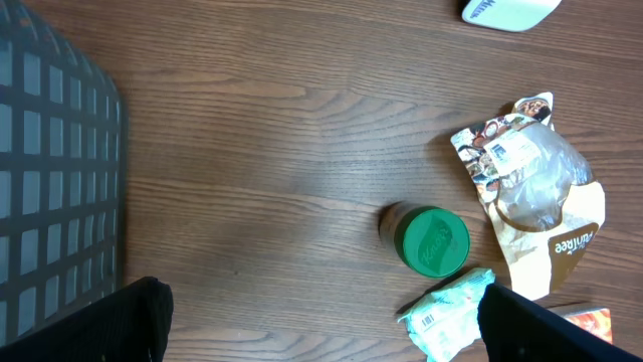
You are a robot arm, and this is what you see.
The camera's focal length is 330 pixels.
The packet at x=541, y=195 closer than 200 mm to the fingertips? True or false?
false

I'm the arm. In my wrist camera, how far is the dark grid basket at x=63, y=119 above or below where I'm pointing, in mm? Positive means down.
-13

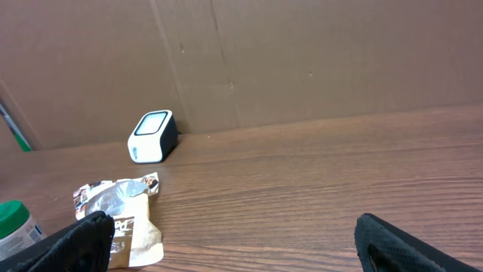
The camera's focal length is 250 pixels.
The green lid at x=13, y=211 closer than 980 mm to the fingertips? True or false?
true

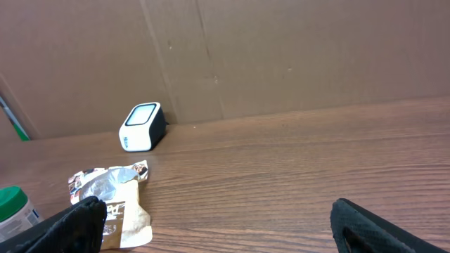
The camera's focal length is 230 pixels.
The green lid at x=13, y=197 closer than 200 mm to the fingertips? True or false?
false

